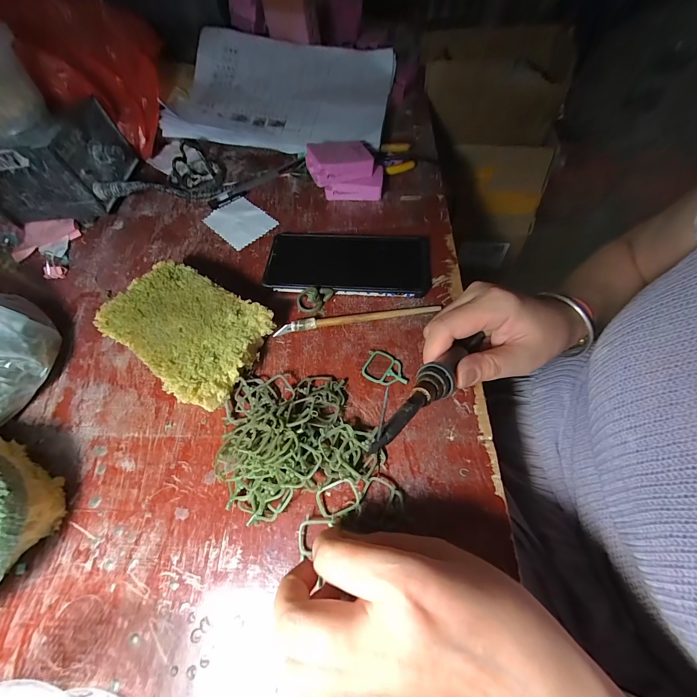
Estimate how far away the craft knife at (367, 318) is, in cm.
30.2
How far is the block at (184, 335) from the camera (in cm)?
28.1
